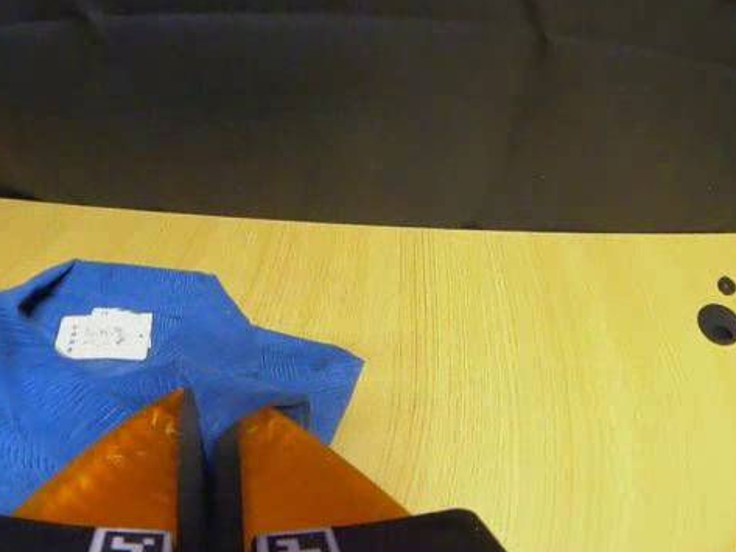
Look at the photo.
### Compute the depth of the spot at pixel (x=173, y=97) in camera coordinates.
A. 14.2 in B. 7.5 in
A. 14.2 in

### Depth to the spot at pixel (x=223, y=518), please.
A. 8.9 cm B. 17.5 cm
A. 8.9 cm

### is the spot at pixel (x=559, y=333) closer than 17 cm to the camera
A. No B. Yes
A. No

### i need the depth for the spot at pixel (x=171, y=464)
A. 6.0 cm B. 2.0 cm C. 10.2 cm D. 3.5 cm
C. 10.2 cm

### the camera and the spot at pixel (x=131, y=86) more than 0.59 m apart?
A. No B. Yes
A. No

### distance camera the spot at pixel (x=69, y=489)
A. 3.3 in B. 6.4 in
A. 3.3 in

